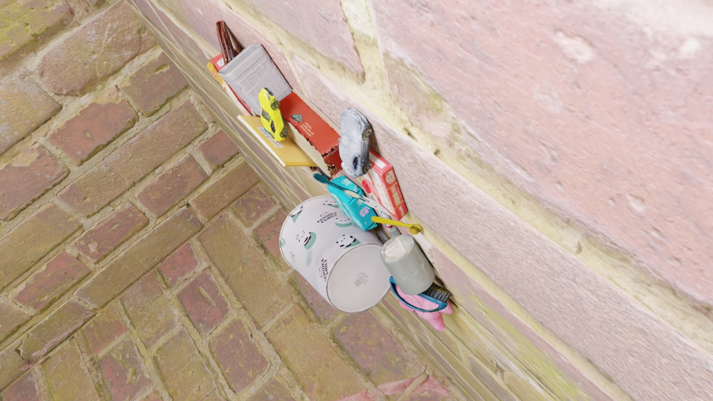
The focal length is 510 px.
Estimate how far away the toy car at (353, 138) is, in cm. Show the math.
Opposite edges: (357, 110), (353, 177)
True span ~ 10.6 cm
Span in pixels = sqrt((357 - 353)**2 + (177 - 110)**2) = 67 px
Distance = focal length * true span / span in pixels = 510 * 10.6 / 67 = 80.7 cm
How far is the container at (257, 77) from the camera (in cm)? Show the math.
Opposite edges: (243, 49), (281, 100)
True span ~ 12.4 cm
Span in pixels = sqrt((281 - 243)**2 + (100 - 49)**2) = 64 px
Distance = focal length * true span / span in pixels = 510 * 12.4 / 64 = 98.8 cm
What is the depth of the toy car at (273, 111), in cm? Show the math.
Opposite edges: (263, 87), (279, 141)
True span ~ 10.3 cm
Span in pixels = sqrt((279 - 263)**2 + (141 - 87)**2) = 56 px
Distance = focal length * true span / span in pixels = 510 * 10.3 / 56 = 93.8 cm
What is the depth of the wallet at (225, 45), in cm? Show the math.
Opposite edges: (218, 20), (227, 63)
True span ~ 9.2 cm
Span in pixels = sqrt((227 - 218)**2 + (63 - 20)**2) = 44 px
Distance = focal length * true span / span in pixels = 510 * 9.2 / 44 = 106.6 cm
